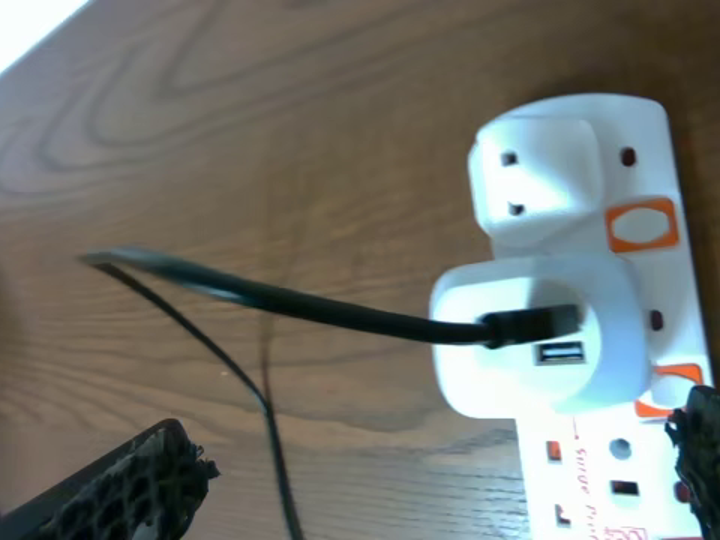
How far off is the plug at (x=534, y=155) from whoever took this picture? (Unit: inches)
6.8
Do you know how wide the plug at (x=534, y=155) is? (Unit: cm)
4.7
